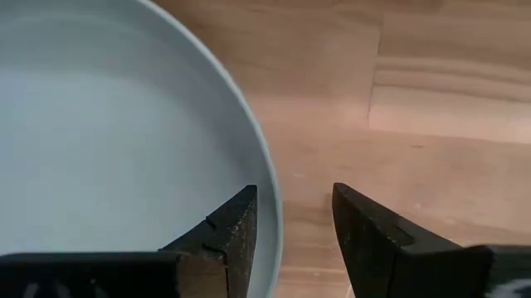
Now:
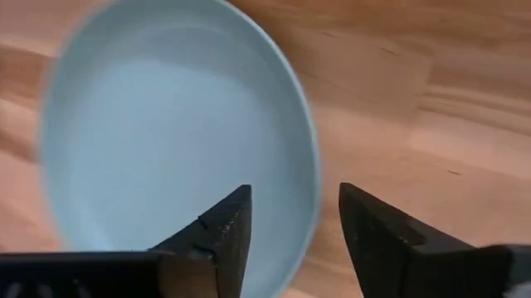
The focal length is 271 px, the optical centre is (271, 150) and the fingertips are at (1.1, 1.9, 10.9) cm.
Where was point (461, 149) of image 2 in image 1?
[420, 120]
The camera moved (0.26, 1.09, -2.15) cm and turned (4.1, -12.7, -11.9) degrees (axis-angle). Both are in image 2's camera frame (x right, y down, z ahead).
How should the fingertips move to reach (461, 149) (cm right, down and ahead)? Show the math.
Same point in image 1: (420, 120)
Lens distortion: small
Corrected for the turn = (420, 120) rotated by (-4.1, 12.7, 11.9) degrees = (512, 180)
Shift in x = 512 - 461 = 51 px
Pixels from centre = 512 - 271 = 241 px
Depth = (focal length × move right - pixels from centre × move ahead) / shift = (271 × 0.26 - 241 × (-2.15)) / 51 = (70.46 - (-518.15)) / 51 = 588.61 / 51 = 11.5 cm
Right of the camera = (x - centre x) × depth / focal length = (461 - 271) × 11.5 / 271 = 8.1 cm
Down from the camera = (y - centre y) × depth / focal length = (149 - 150) × 11.5 / 271 = 0.0 cm
From the fingertips = (right, down, depth) - fingertips = (8.1, 0.0, 11.5) - (1.1, 1.9, 10.9) = (7.0, -1.9, 0.6) cm
Between the fingers? no
